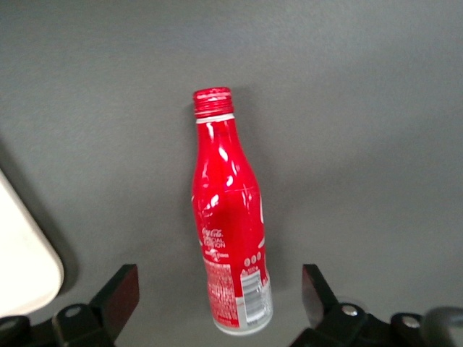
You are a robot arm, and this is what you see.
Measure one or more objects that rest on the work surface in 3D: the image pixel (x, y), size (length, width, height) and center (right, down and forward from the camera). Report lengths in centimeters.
red bottle: [226, 202]; [18.3, 4.8, 4.7]; [-0.2, 3.0, 21.6] cm

